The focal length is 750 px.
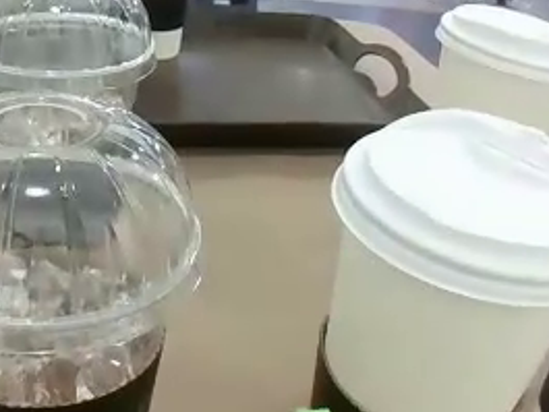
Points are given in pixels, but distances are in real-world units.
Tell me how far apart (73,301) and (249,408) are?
200 mm

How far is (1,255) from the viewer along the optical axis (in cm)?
17.1

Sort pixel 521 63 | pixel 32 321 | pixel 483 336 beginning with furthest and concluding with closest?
pixel 521 63 > pixel 483 336 > pixel 32 321

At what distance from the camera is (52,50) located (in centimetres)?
30.4

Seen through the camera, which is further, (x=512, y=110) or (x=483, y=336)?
(x=512, y=110)

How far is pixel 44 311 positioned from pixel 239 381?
0.698ft

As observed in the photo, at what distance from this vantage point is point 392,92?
69.2 centimetres

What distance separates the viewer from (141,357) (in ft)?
0.664

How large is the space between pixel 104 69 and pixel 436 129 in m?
0.138

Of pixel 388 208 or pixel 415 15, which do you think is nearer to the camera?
pixel 388 208

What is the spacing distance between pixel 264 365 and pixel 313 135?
254mm

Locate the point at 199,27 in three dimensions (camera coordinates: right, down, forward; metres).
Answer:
(-0.078, -0.193, 0.795)

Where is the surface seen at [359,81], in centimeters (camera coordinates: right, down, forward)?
(8.6, -12.2, 73.6)

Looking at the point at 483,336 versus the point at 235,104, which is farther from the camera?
the point at 235,104

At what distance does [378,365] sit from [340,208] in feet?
0.163

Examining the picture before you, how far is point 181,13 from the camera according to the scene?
26.72 inches

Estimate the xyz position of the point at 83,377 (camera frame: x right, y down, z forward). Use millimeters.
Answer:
(-50, 46, 191)

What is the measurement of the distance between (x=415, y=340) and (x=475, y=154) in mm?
63

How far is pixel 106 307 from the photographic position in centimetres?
17.3

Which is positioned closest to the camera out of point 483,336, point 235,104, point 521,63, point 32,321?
point 32,321

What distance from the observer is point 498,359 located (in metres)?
0.211

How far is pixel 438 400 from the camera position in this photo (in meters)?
0.222

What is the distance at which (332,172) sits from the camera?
0.574 metres
